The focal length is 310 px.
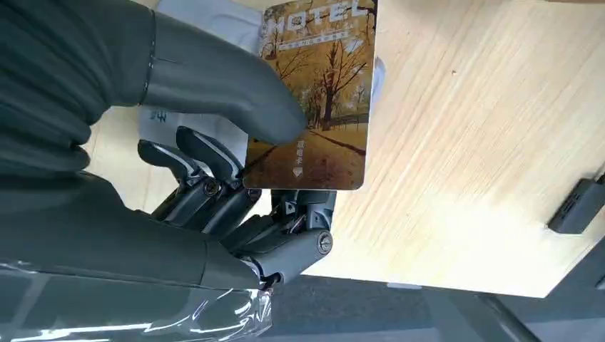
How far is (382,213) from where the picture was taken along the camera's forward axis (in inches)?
11.69

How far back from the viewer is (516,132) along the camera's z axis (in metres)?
0.295

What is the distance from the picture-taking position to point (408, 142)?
0.866ft

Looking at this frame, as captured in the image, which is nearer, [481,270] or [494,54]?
[494,54]

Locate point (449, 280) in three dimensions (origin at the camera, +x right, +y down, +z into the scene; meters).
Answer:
(0.187, 0.137, 0.392)

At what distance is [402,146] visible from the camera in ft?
0.868

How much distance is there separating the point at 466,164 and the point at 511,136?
0.166ft

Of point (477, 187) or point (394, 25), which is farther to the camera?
point (477, 187)

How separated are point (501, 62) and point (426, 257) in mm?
215

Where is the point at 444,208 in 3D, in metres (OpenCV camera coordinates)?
(0.147, 0.037, 0.320)

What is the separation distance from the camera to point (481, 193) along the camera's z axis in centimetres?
32.6

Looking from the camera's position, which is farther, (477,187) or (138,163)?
(477,187)

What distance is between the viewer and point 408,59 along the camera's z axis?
8.84 inches

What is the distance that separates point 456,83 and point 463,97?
0.054 feet

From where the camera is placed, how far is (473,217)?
342 mm

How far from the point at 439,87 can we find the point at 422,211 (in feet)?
0.417

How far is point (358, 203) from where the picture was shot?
11.08 inches

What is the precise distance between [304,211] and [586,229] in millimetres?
494

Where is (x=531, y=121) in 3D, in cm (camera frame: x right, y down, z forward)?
(21.9, -5.0, 29.3)

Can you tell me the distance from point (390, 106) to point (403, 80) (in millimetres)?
21

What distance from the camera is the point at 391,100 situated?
0.784 ft
